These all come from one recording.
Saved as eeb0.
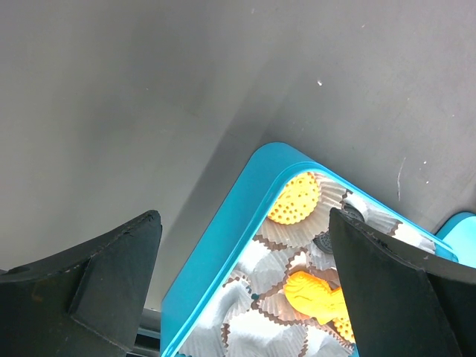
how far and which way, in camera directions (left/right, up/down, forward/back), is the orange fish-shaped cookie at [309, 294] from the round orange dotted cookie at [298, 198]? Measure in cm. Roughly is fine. Right by 1 centimeter / down by 8 centimeters / forward by 2 centimeters
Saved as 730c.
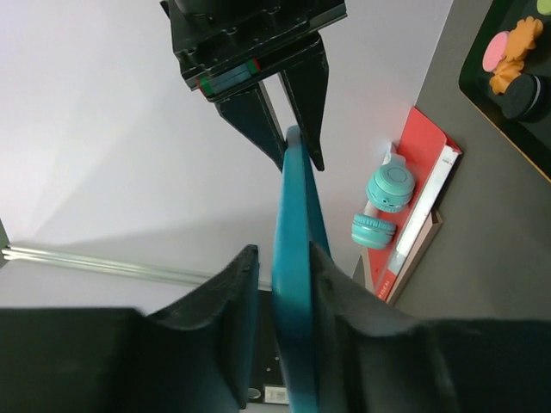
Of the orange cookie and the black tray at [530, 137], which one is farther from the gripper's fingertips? The orange cookie
